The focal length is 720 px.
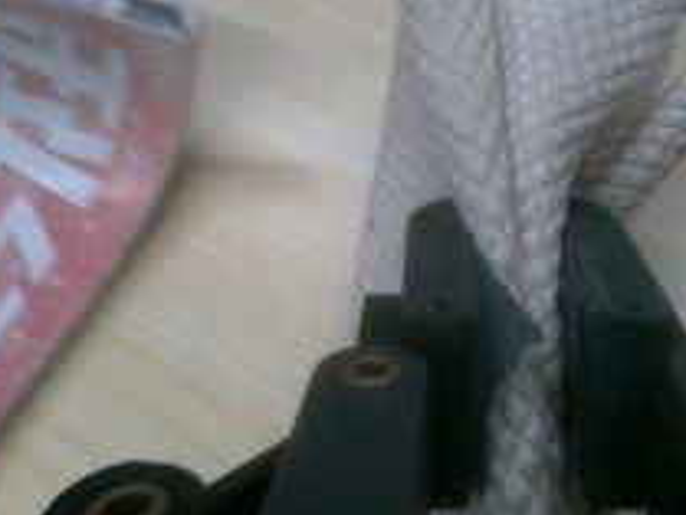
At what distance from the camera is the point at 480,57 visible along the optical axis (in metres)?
0.089

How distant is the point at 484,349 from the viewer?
8.1 cm

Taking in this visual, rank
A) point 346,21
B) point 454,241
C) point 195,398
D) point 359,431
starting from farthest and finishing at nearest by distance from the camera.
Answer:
point 346,21 > point 195,398 > point 454,241 > point 359,431

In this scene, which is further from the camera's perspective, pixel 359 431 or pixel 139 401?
pixel 139 401

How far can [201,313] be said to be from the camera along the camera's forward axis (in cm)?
16.3

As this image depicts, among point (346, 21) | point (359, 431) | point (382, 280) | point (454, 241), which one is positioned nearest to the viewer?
point (359, 431)

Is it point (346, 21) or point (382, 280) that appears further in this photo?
point (346, 21)

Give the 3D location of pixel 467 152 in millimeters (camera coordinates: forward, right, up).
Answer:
(88, 16, 13)

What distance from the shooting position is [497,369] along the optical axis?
8.2cm

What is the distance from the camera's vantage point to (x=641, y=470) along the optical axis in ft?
0.242

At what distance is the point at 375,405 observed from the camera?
0.066 meters

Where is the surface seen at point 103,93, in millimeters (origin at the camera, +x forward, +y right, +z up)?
(178, -57, 40)

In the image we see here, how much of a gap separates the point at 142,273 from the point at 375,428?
0.118 meters

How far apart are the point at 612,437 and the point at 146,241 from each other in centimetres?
12.5

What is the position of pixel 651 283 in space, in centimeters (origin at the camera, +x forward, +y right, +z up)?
(7.5, 3.4, -0.3)

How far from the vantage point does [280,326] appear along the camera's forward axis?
6.13 inches

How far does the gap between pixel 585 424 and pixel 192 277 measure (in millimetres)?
110

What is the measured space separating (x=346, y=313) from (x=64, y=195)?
75 mm

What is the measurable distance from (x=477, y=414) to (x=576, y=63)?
4.6cm

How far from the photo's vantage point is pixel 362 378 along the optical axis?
7.1cm

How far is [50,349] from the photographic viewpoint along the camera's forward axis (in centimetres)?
16.6

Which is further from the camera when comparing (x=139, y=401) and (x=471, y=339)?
(x=139, y=401)

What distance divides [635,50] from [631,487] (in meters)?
0.056
